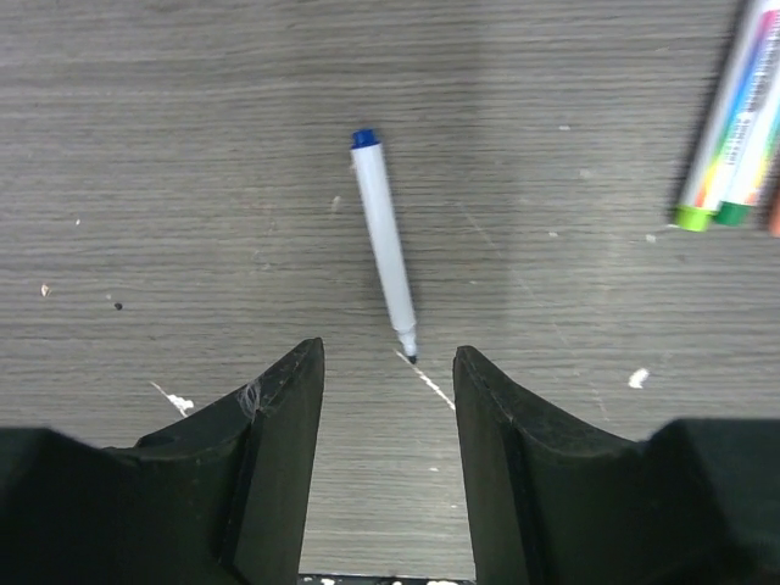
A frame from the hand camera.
Input: which direction should the gripper slide sideways so it gets farther from the green cap at pixel (691, 218)?
Output: left
Input: Which horizontal direction does the green cap at pixel (691, 218) take toward the dark blue pen cap at pixel (363, 139) in this image, right or left?
Output: left
